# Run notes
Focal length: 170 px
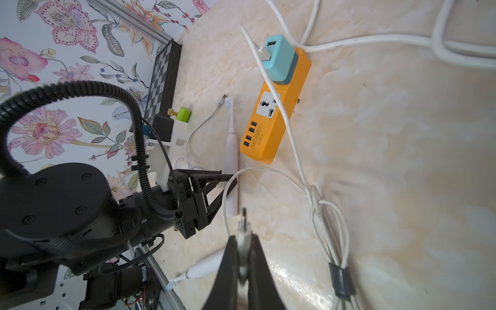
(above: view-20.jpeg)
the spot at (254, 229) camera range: 267 mm.
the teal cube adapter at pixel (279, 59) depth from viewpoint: 209 mm.
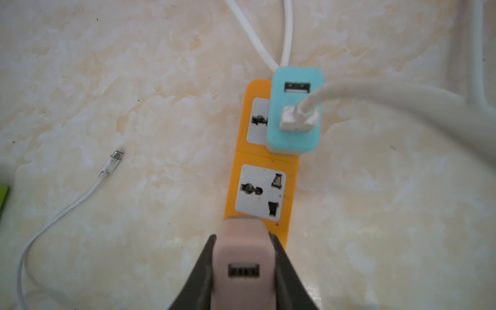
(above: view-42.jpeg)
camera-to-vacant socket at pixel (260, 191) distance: 123 mm.
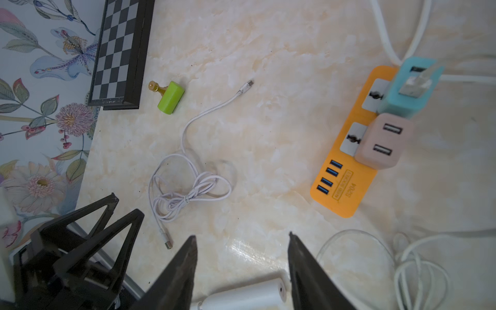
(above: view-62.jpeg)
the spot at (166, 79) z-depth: 385 mm.
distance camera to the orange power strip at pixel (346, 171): 193 mm.
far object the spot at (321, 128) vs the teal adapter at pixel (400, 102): The spot at (321, 128).
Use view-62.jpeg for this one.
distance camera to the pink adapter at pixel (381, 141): 149 mm.
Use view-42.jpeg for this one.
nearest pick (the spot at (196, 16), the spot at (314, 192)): The spot at (314, 192).
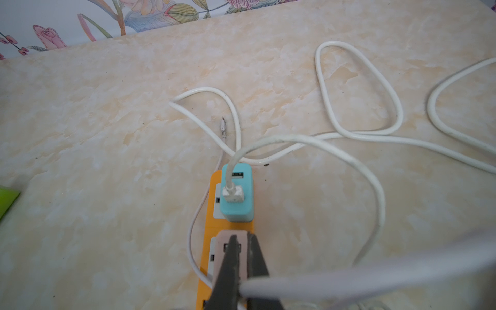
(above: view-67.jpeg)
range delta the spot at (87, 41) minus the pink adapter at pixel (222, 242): 289 mm.
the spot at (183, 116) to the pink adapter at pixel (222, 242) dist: 203 mm.
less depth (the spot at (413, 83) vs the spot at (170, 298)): The spot at (170, 298).
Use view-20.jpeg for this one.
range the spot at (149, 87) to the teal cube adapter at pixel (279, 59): 665 mm.
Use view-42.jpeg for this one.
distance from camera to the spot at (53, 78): 210 mm.
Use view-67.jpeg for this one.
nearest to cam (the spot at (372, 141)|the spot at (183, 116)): The spot at (372, 141).
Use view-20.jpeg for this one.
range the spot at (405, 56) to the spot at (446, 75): 39 mm.
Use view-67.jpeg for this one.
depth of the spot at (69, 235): 212 mm.
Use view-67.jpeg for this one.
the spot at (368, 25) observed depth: 323 mm.
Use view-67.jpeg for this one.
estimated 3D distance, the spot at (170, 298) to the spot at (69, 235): 150 mm.
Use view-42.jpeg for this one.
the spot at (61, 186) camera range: 196 mm.
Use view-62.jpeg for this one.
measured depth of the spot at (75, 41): 475 mm.
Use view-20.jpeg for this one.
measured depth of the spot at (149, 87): 707 mm.
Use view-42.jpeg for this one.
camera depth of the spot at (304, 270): 152 mm.
